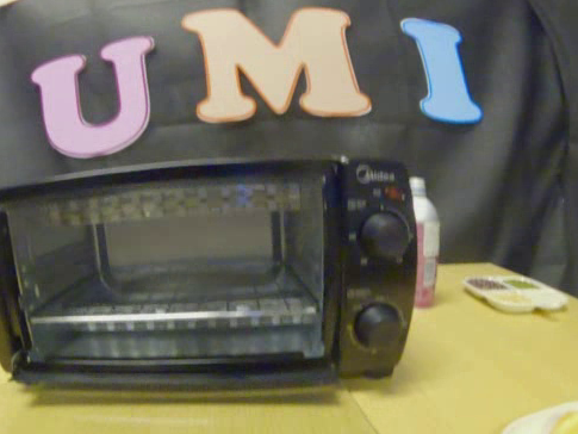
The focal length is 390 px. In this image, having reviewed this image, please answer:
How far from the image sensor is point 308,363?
11.45 inches

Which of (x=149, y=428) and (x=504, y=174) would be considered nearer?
(x=149, y=428)

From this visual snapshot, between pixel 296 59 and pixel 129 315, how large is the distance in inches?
26.18

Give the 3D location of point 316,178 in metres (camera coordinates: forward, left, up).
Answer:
(0.286, -0.021, 0.033)

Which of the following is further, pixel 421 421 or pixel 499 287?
pixel 499 287

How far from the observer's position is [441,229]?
825mm

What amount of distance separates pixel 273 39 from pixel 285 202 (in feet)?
1.876

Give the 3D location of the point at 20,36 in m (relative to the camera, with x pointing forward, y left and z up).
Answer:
(0.719, 0.601, 0.590)

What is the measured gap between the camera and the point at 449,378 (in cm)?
32.5

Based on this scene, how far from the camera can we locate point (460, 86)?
2.570 feet

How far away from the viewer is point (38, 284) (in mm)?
293

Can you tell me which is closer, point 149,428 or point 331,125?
point 149,428

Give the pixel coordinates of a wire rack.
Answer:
(171,316)

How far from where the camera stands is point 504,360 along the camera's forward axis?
359mm

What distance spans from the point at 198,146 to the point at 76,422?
626mm

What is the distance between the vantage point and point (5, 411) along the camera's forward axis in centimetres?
22.4

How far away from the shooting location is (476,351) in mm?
388

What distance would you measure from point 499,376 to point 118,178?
40.0 centimetres
